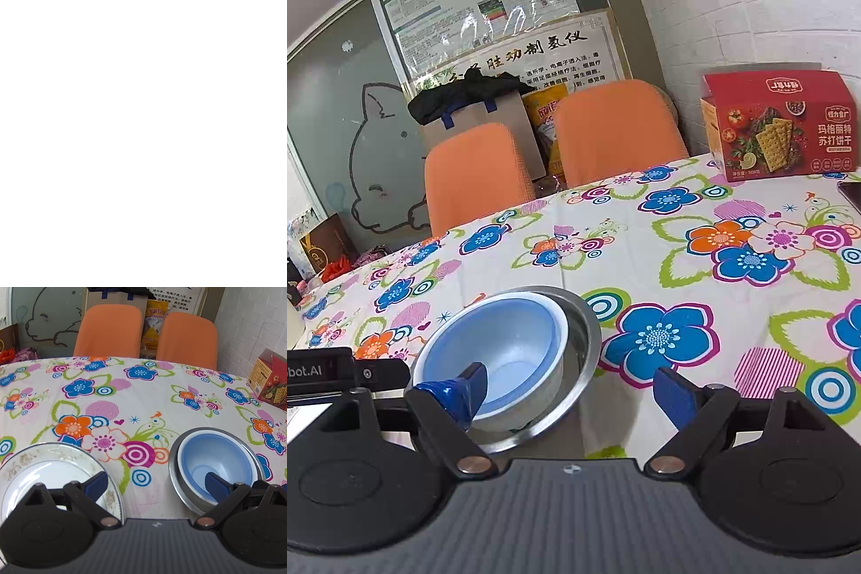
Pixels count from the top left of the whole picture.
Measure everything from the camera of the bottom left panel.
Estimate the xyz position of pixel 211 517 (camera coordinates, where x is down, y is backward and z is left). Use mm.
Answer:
(39, -61, -29)

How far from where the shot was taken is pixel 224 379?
0.477 meters

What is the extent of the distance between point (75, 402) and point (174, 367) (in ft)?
1.028

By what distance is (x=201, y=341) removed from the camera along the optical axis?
2.689 ft

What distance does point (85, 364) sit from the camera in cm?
42.5

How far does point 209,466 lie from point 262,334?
2.779 ft

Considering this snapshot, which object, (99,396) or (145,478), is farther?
(99,396)

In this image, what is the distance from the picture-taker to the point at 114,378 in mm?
383

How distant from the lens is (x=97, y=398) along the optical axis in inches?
12.65

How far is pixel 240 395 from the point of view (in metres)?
0.421

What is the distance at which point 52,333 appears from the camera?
1.144m

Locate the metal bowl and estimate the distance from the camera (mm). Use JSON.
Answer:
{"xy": [175, 479], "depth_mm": 168}

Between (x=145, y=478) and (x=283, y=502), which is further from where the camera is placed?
(x=145, y=478)

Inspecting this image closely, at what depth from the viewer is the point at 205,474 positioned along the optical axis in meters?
0.223

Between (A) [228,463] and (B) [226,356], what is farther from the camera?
(B) [226,356]

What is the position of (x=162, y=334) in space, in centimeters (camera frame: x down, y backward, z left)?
(-53.2, -79.6, -9.3)

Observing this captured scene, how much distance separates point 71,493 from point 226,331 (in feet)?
4.296

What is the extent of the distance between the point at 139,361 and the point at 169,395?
18.8 centimetres
